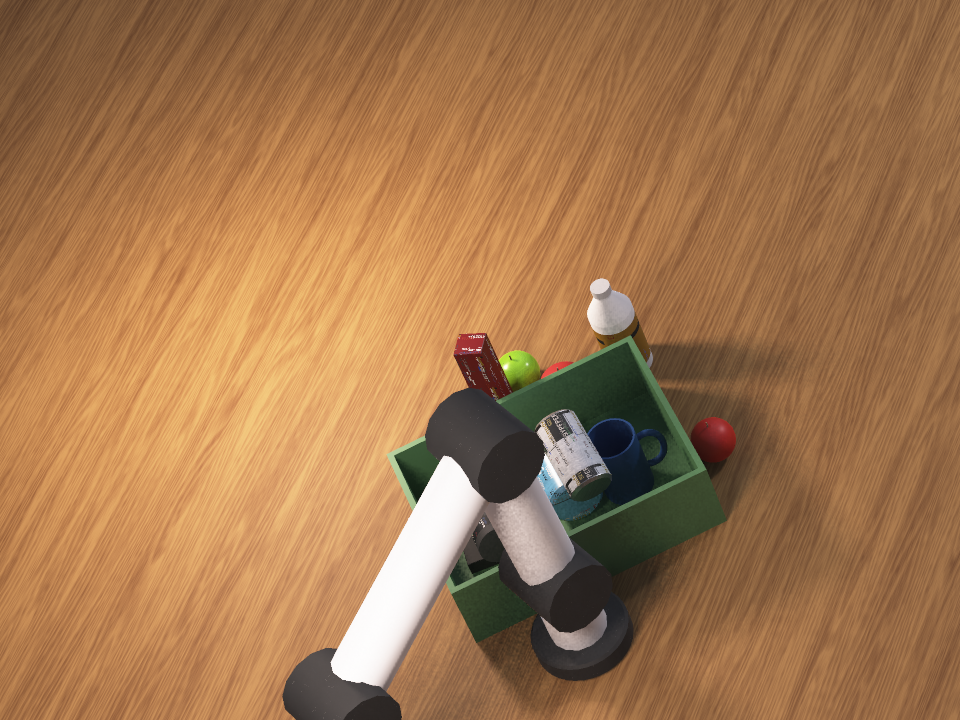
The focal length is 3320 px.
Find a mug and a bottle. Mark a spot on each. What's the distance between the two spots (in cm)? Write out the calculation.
Mug: at (625, 458), depth ≈ 475.7 cm
Bottle: at (615, 318), depth ≈ 489.8 cm
Offset in the image plane ≈ 20.3 cm
Depth offset = 489.8 − 475.7 = 14.1 cm
Straight-line distance = √(offset in the image plane² + depth offset²) = √(20.3² + 14.1²) = 24.7 cm
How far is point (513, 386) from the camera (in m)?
4.995
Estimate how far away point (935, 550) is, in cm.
461.1
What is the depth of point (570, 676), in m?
4.642
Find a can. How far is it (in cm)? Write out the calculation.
Location: (573, 455)
Edges: (549, 415), (596, 495)
Apparent size = √((596 − 549)² + (495 − 415)²) = 93 px
Real size ≈ 13.3 cm
Distance from the camera = focal length × real size / apparent size = 3320 × 13.3 / 93 = 474.8 cm
